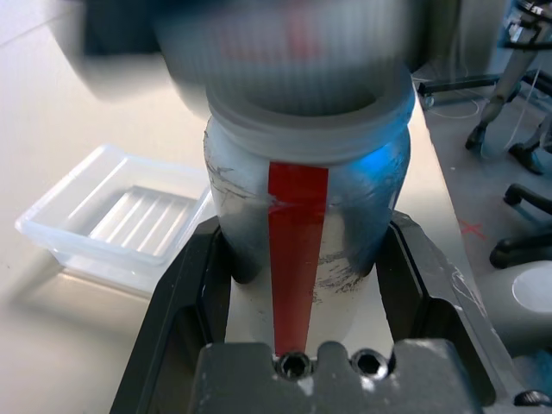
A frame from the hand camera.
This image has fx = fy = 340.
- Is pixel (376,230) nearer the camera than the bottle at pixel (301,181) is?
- No.
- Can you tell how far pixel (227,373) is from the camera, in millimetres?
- 64 millimetres.
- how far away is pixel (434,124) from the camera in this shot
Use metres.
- 1.678 metres.
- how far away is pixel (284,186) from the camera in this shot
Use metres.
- 0.081 metres.
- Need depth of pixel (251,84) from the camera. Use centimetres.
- 8.0 centimetres.
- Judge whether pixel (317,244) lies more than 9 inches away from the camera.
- No.
